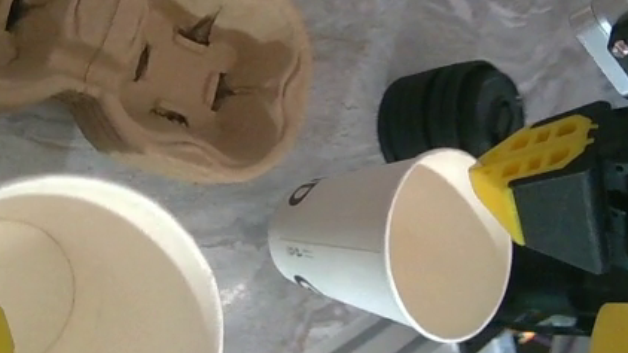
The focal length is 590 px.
**With the gripper at the image centre, which of its sides is less likely to bump the cream paper cup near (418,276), left or right?**
left

**For the quickest grab of the cream paper cup, should the gripper parked at the right or left edge of the picture be used?**
right

